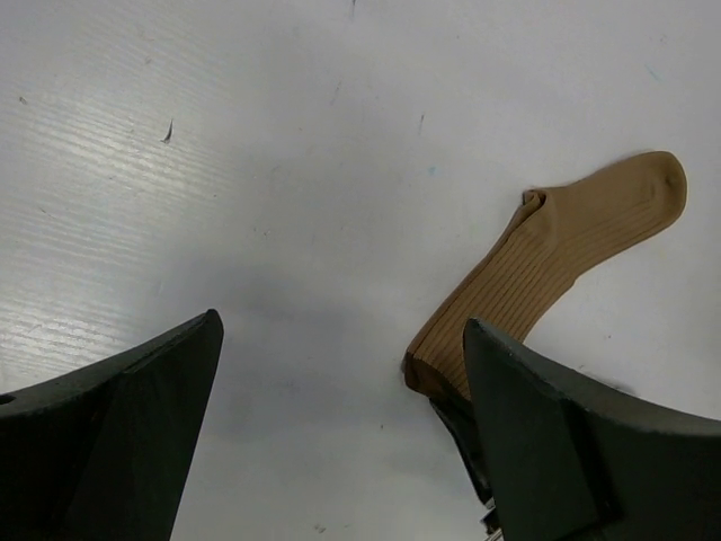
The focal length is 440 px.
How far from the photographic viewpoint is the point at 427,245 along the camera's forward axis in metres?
0.323

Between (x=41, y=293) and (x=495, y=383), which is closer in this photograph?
(x=495, y=383)

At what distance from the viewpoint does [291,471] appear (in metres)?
0.302

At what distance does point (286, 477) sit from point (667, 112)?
455 mm

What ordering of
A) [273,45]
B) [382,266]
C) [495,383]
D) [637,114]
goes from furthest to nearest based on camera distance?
[637,114] → [382,266] → [273,45] → [495,383]

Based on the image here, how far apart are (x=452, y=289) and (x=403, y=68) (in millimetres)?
161

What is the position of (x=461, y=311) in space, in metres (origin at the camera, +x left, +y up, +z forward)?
(-0.078, -0.029, 0.337)

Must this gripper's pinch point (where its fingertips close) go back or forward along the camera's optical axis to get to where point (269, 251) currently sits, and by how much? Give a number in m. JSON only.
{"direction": "forward", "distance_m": 0.131}

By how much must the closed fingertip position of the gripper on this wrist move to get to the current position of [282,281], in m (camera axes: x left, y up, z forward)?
(0.044, 0.013, 0.136)

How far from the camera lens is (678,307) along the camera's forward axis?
44.0 centimetres

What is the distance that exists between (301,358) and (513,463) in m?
0.209

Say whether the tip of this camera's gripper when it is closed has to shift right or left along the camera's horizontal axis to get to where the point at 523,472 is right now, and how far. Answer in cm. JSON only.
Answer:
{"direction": "right", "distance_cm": 4.2}

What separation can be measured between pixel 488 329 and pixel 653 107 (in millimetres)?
391

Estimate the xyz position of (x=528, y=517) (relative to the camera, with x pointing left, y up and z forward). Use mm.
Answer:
(-36, -51, 91)

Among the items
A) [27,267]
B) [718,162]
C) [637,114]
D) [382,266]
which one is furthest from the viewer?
[718,162]

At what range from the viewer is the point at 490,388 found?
11.8 centimetres

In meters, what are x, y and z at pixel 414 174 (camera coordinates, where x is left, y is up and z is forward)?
(-0.039, 0.070, 0.313)

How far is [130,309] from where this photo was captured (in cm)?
25.3

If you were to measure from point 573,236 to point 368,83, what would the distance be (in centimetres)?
21.2

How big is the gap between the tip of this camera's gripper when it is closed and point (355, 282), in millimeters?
156

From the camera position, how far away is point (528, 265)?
35.5cm

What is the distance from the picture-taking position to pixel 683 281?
0.439 metres

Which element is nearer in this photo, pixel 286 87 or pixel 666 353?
pixel 286 87

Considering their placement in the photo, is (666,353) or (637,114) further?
(666,353)

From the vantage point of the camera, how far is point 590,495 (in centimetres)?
6.7

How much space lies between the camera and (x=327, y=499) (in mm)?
315

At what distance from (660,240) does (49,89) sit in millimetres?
495
